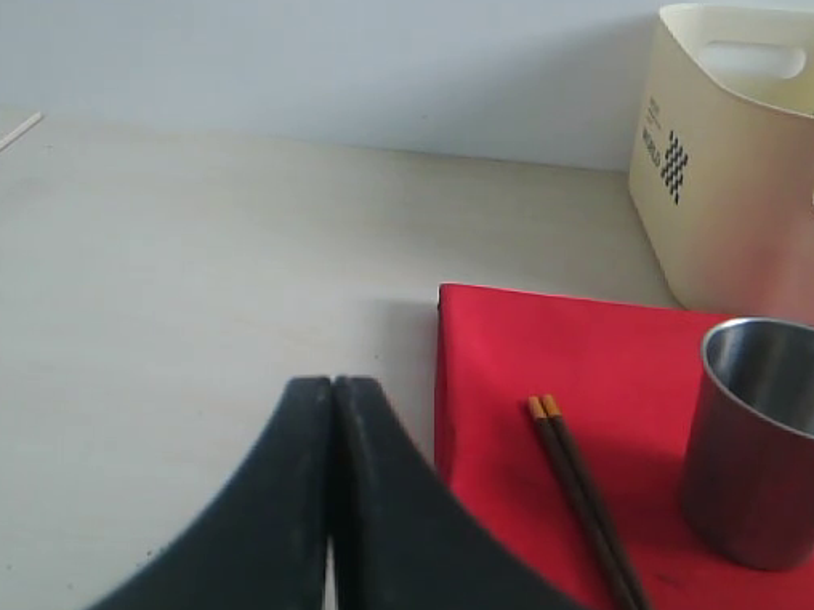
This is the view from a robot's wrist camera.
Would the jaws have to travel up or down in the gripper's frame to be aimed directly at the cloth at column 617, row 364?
Down.
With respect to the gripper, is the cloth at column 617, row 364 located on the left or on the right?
Right.
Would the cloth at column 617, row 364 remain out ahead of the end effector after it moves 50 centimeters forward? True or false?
False.
